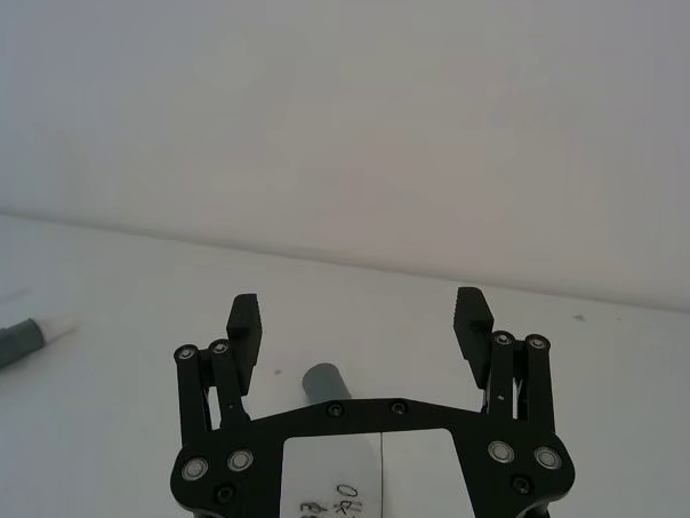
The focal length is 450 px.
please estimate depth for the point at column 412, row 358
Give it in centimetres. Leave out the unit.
36.4
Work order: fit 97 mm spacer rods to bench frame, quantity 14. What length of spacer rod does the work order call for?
The work order calls for 97 mm spacer rods.
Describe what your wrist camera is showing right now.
A black two-fingered gripper reaches in from the bottom of the view with its jaws open, above a white surface that meets a plain pale wall. A grey cylindrical object is partly hidden behind the gripper, and a grey object with a whitish tip lies at the left edge. Some dark handwriting on a white surface shows through the gap in the gripper's frame.
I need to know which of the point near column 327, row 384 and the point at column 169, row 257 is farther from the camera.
point at column 169, row 257
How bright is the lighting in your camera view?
Fairly dim and soft.
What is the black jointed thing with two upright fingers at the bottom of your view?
It is your gripper, with its two jaws open.
